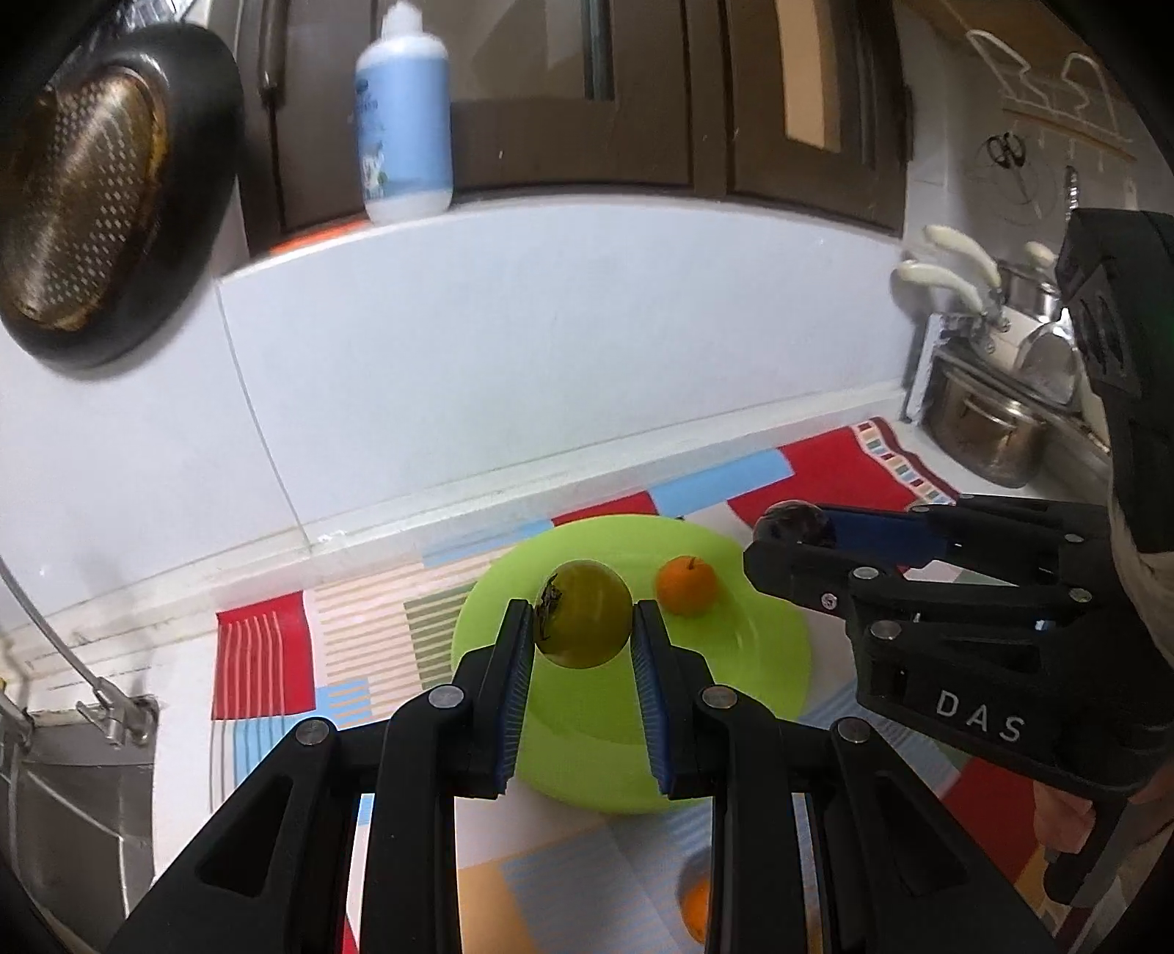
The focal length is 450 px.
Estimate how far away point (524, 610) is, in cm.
11.4
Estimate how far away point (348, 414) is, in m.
0.263
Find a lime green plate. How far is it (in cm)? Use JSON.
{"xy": [585, 753], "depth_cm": 21.1}
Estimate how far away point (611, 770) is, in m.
0.200
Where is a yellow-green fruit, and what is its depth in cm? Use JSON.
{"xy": [585, 604], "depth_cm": 11.0}
